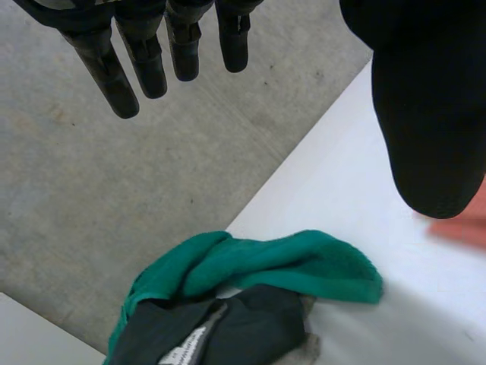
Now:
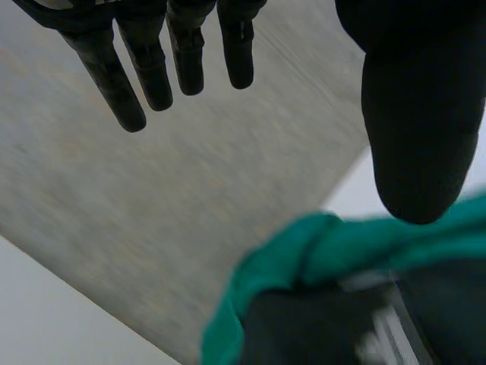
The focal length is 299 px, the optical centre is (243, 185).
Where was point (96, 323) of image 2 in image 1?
[21, 321]
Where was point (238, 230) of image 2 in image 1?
[156, 240]
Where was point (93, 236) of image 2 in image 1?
[21, 245]
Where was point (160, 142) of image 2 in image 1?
[85, 162]
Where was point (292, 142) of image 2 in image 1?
[208, 163]
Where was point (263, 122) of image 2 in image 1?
[182, 145]
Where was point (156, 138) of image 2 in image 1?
[80, 159]
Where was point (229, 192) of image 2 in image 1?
[149, 206]
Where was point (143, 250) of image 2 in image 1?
[68, 257]
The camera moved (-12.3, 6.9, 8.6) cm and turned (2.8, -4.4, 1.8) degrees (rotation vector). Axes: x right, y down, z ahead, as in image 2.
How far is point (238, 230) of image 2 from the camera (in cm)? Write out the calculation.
Same point in image 1: (156, 240)
Lens distortion: small
Corrected for the turn = (156, 240) rotated by (-2.8, 4.4, -1.8) degrees = (182, 256)
Disparity in x = 182 - 238 = -56 px
Pixels from centre = 182 - 243 = -61 px
Depth = (focal length × move right - pixels from centre × move ahead) / disparity = (299 × (-12.3) - (-61) × 8.6) / (-56) = (-3677.7 - (-524.6)) / (-56) = -3153.1 / (-56) = 56.3 cm
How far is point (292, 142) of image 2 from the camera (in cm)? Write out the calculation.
Same point in image 1: (208, 163)
Lens distortion: small
Corrected for the turn = (208, 163) rotated by (-2.8, 4.4, -1.8) degrees = (231, 178)
Disparity in x = 231 - 292 = -61 px
Pixels from centre = 231 - 243 = -12 px
Depth = (focal length × move right - pixels from centre × move ahead) / disparity = (299 × (-12.3) - (-12) × 8.6) / (-61) = (-3677.7 - (-103.2)) / (-61) = -3574.5 / (-61) = 58.6 cm
